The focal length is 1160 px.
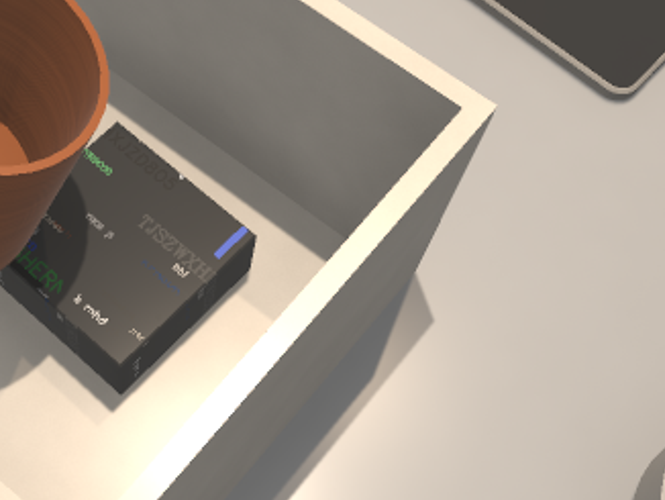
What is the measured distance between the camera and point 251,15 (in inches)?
16.33

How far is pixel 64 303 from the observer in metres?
0.42

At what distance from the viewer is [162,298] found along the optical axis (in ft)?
1.41

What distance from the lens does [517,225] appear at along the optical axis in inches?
19.92
